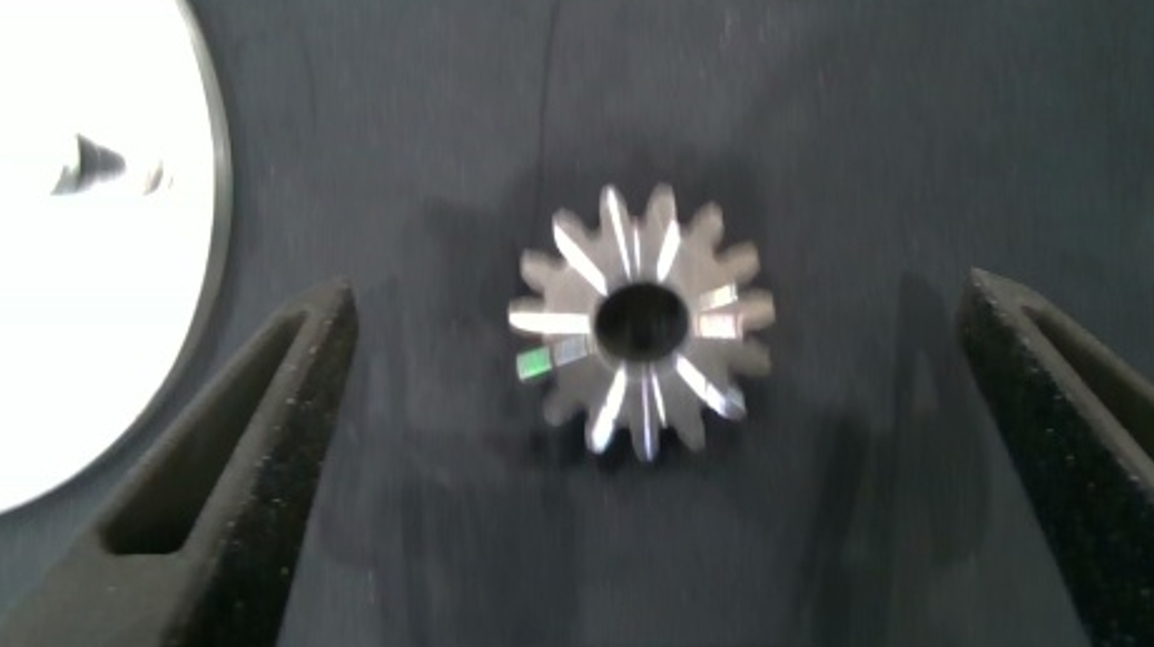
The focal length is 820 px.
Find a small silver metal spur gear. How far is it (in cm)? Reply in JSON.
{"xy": [643, 314], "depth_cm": 14.7}
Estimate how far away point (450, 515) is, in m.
0.161
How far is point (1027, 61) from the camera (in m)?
0.145
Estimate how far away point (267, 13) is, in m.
0.149
